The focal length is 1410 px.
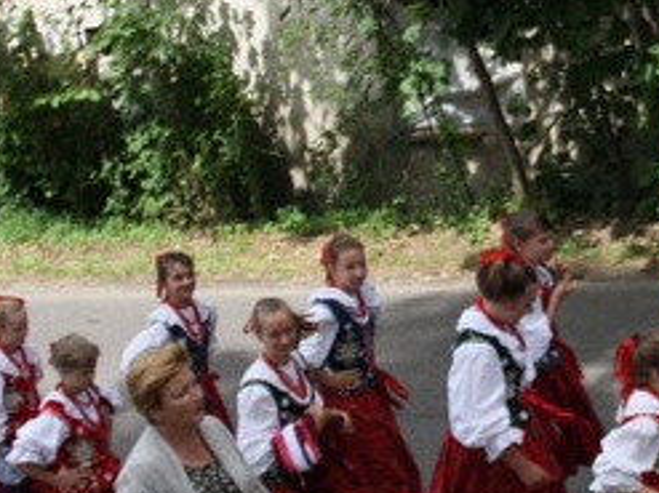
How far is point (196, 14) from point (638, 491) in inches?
445

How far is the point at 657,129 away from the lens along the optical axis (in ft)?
38.6

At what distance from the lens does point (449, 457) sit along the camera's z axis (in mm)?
5732

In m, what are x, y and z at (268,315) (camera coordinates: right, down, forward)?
(-0.24, 0.28, 5.73)

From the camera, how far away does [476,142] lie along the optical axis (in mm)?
14634

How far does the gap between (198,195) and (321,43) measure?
7.74 feet

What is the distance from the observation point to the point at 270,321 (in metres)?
5.72

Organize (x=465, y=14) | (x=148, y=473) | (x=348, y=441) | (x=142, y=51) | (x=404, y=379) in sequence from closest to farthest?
(x=148, y=473)
(x=348, y=441)
(x=404, y=379)
(x=465, y=14)
(x=142, y=51)

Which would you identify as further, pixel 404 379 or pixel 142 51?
pixel 142 51

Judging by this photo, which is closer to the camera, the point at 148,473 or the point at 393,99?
the point at 148,473

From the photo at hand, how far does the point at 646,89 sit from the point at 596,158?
1.78 meters

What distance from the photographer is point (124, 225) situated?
620 inches

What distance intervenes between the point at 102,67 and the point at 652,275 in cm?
723

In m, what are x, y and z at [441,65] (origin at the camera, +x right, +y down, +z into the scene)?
(1.05, -1.70, 13.15)

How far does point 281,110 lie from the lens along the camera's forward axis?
16.0 m

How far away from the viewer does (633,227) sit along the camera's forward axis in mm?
12295

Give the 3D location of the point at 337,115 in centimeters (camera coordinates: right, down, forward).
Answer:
(10, -141, 1526)

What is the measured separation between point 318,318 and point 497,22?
6.45 meters

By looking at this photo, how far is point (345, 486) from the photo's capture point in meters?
6.16

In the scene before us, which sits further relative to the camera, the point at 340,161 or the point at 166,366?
the point at 340,161

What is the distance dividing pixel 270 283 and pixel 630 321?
3.85 meters

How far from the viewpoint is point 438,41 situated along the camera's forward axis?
44.1 ft

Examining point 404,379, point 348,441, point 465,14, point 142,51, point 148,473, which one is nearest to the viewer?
point 148,473
